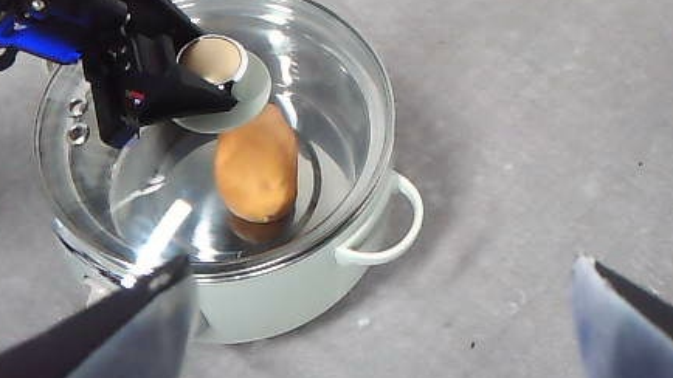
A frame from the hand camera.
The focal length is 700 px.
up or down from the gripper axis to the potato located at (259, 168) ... down
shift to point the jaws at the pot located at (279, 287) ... left 6.7 centimeters, then down 17.9 centimeters
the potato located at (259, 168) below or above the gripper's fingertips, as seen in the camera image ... above
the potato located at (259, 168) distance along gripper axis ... 33.5 centimeters
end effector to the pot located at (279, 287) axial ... 26.6 centimeters
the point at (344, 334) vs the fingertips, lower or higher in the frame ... lower
